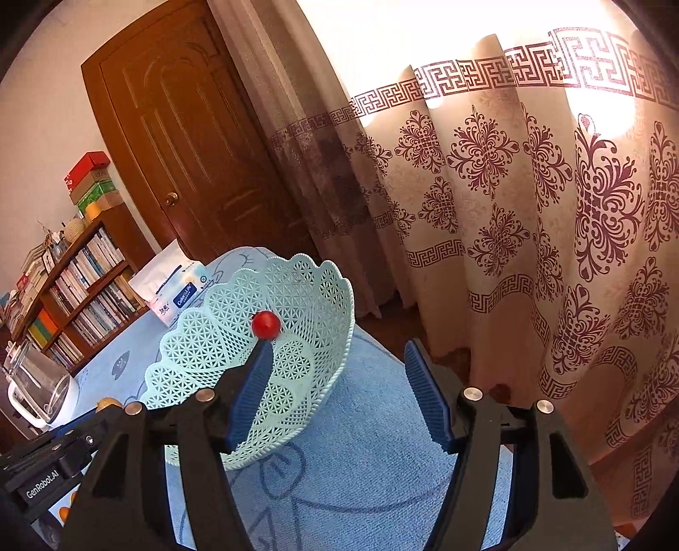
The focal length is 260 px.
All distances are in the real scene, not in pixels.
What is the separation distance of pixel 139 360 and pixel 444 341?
85.4cm

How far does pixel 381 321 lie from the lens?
113.7 centimetres

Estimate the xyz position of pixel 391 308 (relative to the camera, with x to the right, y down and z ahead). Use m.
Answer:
(0.247, 0.139, 1.169)

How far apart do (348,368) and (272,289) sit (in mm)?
125

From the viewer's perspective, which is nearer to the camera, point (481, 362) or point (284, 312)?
point (284, 312)

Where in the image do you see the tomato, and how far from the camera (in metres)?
(266, 325), 0.244 metres

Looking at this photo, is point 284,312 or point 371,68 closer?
point 284,312

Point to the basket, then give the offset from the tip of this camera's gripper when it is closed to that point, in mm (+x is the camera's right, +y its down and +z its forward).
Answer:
(314, 271), offset (-22, -42, 112)

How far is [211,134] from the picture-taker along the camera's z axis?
1.028 meters

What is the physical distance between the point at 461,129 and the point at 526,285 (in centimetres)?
34.0

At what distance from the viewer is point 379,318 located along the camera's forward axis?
113.8cm

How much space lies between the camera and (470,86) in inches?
9.85

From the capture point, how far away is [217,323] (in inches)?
10.55

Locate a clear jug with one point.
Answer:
(36, 384)

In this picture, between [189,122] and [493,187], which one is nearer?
[493,187]

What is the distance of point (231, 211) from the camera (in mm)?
1226

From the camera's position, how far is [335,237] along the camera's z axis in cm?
99.1

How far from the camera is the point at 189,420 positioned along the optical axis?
0.198 feet

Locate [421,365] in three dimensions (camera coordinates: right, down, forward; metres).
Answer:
(0.032, 0.034, 0.092)

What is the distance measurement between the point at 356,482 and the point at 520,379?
2.019 feet
